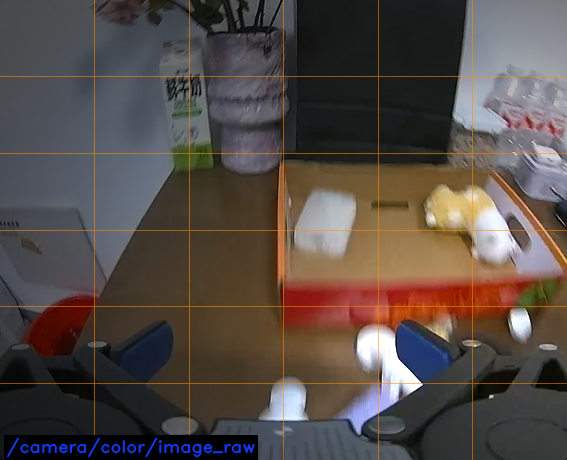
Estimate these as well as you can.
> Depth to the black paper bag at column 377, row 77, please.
48.5 cm
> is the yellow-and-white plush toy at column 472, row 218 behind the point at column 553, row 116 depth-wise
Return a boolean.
false
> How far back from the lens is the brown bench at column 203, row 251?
44.3 cm
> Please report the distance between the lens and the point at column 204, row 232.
47.4 cm
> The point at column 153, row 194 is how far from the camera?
77.5 cm
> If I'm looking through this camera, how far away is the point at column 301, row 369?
30.8 cm
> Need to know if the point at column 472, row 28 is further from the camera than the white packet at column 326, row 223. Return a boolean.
true
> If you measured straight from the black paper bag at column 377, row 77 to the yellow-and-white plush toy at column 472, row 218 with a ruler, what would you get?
25.0 cm
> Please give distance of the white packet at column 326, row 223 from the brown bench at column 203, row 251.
15.9 cm
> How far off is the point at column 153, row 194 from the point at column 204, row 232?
36.9 cm
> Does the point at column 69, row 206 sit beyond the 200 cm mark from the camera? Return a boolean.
false
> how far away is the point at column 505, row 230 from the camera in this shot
39.8 cm
